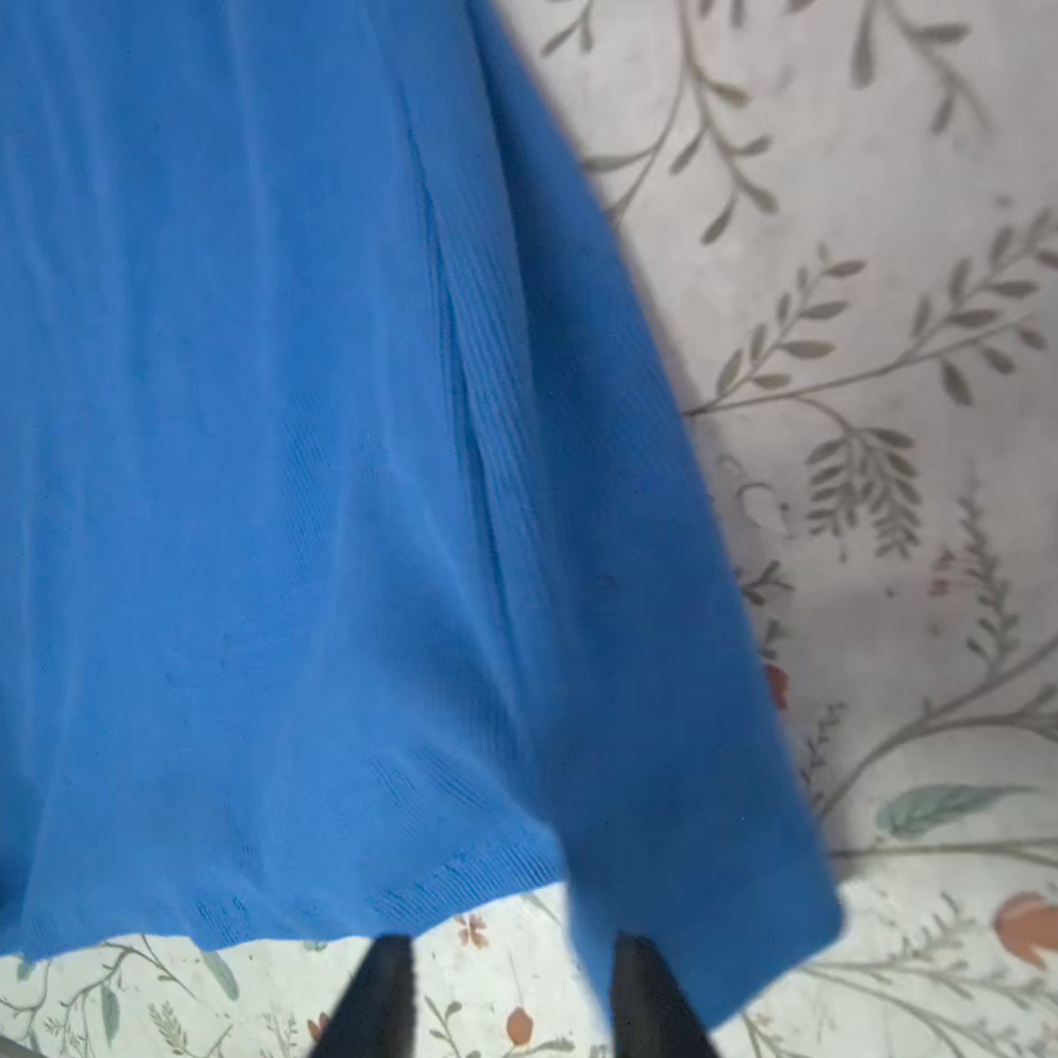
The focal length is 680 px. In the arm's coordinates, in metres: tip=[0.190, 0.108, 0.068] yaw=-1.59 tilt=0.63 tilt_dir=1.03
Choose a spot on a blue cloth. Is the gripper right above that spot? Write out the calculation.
Blue cloth: at (220, 296)
Going straight down, the gripper lands at: (654, 802)
Gap right in the picture ≈ -0.112 m
Gap up in the picture ≈ 0.105 m
Picture right, in the arm's axes = (cos(yaw), sin(yaw)) = (cos(-1.59), sin(-1.59)) = (-0.019, -1.000)
Picture up, in the arm's axes = (-sin(yaw), cos(yaw)) = (1.000, -0.019)
Move = gap right · picture right + gap up · picture up = -0.112 · (-0.019, -1.000) + 0.105 · (1.000, -0.019) = (0.107, 0.110) m
Goal = tip + move = (0.190, 0.108) + (0.107, 0.110) = (0.297, 0.218) m
Length of the move = √(0.107² + 0.110²) = 0.153 m
Lined up (within 0.02 m)? 0.153 ≥ 0.02, so no
